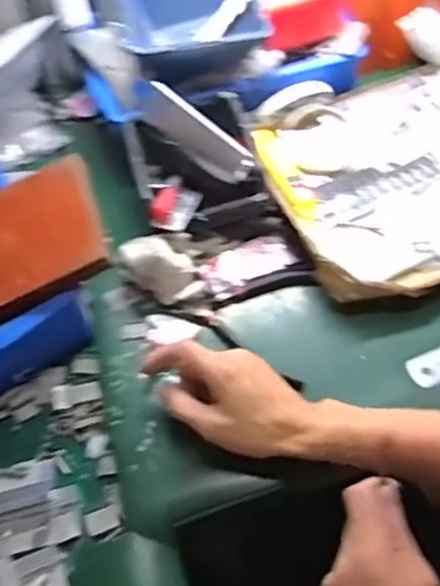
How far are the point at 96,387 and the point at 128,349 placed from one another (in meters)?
0.043

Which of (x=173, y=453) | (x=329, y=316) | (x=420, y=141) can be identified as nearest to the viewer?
(x=173, y=453)

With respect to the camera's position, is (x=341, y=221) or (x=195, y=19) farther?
(x=195, y=19)

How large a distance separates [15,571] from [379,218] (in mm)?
431

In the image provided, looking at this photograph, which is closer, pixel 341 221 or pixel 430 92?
pixel 341 221

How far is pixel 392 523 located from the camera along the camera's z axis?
43.4 centimetres

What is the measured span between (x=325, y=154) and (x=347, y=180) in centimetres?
5.0

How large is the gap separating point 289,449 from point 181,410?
0.299 ft

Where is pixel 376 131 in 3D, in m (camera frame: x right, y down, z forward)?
(0.176, -0.183, 0.726)

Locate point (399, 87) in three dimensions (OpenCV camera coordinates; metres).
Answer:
(0.208, -0.238, 0.738)

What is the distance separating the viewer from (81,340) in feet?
2.111

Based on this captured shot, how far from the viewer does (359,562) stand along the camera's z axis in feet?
1.399

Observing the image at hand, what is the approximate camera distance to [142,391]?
23.54 inches

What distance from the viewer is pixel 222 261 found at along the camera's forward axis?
2.137 feet

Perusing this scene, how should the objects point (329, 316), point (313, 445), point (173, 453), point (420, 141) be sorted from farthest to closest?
1. point (420, 141)
2. point (329, 316)
3. point (173, 453)
4. point (313, 445)

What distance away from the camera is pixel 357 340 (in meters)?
0.617

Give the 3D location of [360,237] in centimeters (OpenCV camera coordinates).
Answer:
(13.9, -5.6, 64.6)

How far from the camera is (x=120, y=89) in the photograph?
2.319 feet

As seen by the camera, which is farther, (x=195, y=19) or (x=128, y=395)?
(x=195, y=19)

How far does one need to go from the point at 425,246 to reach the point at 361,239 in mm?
63

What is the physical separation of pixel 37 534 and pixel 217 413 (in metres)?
0.165

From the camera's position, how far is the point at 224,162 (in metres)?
0.650

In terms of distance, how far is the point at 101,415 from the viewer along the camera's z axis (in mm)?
604
